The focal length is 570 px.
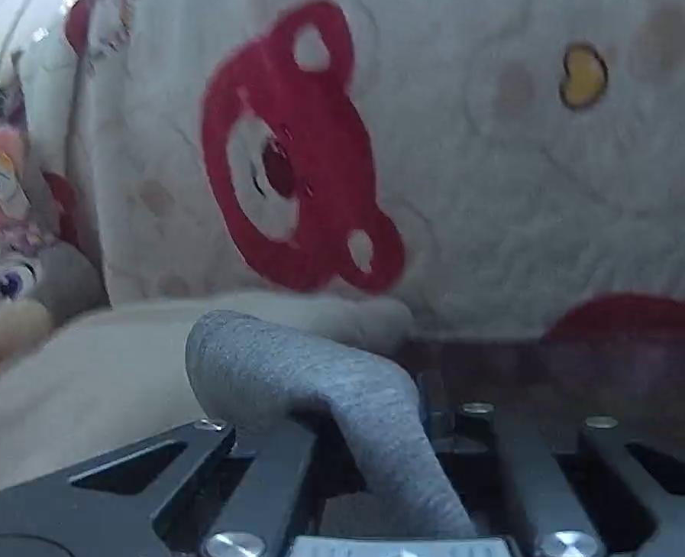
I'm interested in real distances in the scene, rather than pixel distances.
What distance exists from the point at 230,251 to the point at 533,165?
0.313 metres

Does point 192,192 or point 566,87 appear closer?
point 566,87

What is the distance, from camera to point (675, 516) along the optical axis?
62mm

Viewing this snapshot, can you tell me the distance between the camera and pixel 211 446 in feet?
0.302

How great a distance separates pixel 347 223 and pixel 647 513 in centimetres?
43.7

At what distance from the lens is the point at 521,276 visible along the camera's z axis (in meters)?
0.422

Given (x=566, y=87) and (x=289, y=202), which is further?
(x=289, y=202)

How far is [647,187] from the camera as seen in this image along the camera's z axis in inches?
13.73

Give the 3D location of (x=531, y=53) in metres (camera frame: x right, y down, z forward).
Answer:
(0.135, -0.165, 0.374)

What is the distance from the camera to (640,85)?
0.333 m

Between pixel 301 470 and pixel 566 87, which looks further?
pixel 566 87

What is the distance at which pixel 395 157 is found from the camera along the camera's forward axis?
17.98 inches

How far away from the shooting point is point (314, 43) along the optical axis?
471 mm

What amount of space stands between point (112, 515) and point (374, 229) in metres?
0.422

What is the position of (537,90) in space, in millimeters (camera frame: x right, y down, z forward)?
(139, -137, 379)

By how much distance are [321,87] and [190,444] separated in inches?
16.96

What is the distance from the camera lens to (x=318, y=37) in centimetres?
46.8

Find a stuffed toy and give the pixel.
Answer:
(9,273)

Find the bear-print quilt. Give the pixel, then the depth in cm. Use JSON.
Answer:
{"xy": [544, 121], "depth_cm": 38.2}
